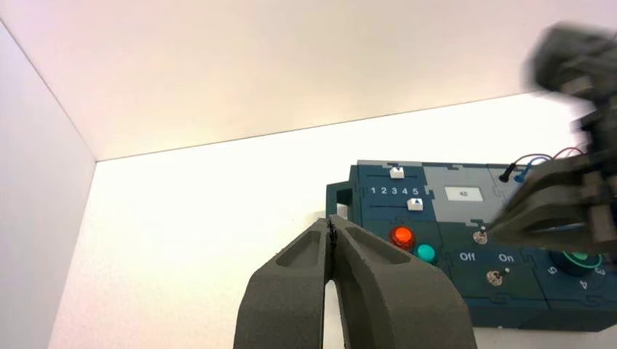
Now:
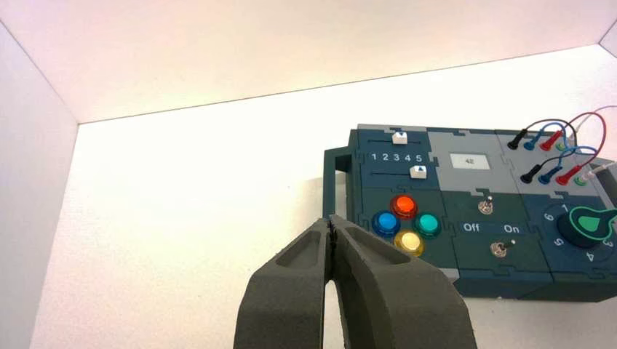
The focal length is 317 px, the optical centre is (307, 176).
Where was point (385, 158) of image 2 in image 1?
[383, 191]
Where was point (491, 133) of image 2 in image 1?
[483, 167]
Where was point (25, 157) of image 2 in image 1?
[48, 192]
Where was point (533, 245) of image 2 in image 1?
[528, 273]
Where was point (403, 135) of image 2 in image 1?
[400, 170]
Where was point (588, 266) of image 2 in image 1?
[583, 294]
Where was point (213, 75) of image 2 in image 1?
[223, 116]
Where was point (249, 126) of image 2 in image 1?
[255, 162]
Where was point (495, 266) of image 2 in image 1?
[491, 294]
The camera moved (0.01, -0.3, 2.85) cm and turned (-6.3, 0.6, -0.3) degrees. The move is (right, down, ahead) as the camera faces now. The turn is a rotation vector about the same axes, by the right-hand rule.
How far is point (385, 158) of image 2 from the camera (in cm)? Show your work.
Same point in image 1: (383, 191)
Lens distortion: small
Corrected for the turn = (383, 191) rotated by (6.3, -0.6, 0.3) degrees = (380, 157)
Disparity in x = 380 - 385 = -5 px, too small to triangulate
Depth ≈ 42.1 cm
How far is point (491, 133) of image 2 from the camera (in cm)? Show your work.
Same point in image 1: (483, 167)
Lens distortion: small
Corrected for the turn = (483, 167) rotated by (6.3, -0.6, 0.3) degrees = (480, 133)
Disparity in x = 480 - 491 = -11 px
Pixels from centre = 480 - 307 = 173 px
Depth = (focal length × move right - pixels from centre × move ahead) / disparity = (317 × 0.01 - 173 × 2.85) / (-11) = (3.17 - 493.05) / (-11) = -489.88 / (-11) = 44.5 cm
